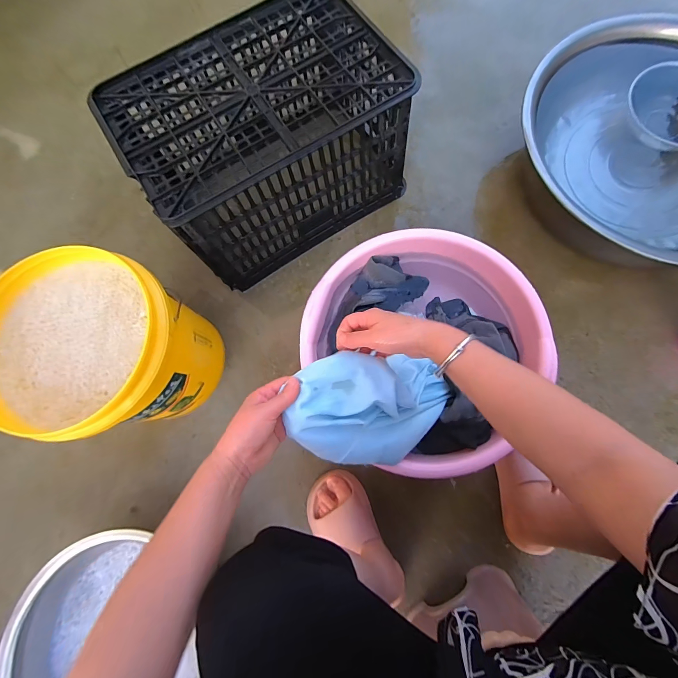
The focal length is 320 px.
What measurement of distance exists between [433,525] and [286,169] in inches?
26.70

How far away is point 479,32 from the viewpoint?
88.6 centimetres

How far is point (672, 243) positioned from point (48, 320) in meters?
1.10

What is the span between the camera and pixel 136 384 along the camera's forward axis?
1.422 ft

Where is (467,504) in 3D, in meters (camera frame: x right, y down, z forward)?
(0.245, 0.311, 0.603)

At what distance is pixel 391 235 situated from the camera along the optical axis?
0.55 m

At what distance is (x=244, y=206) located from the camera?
1.772 feet

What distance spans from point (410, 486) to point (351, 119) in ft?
2.18

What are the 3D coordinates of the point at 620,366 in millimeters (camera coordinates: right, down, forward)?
(560, 55, 612)

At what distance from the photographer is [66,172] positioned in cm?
84.9

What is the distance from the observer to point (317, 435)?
1.237ft

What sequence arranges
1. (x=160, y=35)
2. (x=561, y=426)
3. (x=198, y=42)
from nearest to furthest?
(x=561, y=426), (x=198, y=42), (x=160, y=35)

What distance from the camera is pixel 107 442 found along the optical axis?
645mm

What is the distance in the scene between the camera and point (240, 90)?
0.53 metres

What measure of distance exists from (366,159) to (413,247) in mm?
204

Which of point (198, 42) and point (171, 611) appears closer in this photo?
point (171, 611)

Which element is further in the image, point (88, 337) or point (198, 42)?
point (198, 42)

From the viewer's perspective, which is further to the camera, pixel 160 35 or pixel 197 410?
pixel 160 35

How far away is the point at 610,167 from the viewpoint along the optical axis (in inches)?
25.28

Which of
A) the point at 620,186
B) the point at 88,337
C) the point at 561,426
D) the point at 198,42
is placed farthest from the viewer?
the point at 620,186

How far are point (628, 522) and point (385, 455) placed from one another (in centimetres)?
26.0

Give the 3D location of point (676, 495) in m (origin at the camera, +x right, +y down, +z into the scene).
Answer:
(0.209, 0.096, 0.190)

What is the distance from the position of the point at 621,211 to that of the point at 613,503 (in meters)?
0.65
